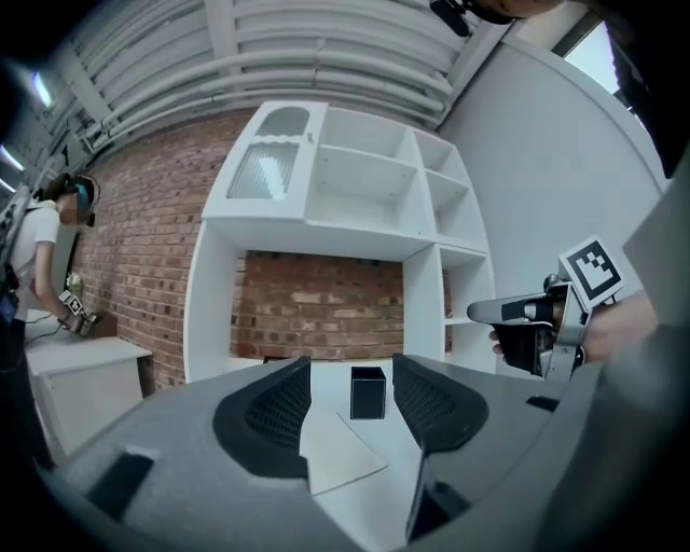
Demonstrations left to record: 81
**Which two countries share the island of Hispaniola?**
Haiti and the Dominican Republic share the island of Hispaniola.

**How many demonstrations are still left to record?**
There are 81 demonstrations left to record.

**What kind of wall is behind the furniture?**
Behind the furniture is a reddish-brown brick wall.

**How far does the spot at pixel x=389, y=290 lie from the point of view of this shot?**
~0.735 m

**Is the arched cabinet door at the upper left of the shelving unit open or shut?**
Shut

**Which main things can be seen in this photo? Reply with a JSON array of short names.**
["white shelving unit", "brick wall", "gripper jaws", "small black box", "handheld gripper with a square marker", "person in a white shirt", "white pipes"]

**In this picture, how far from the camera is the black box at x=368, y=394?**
~0.342 m

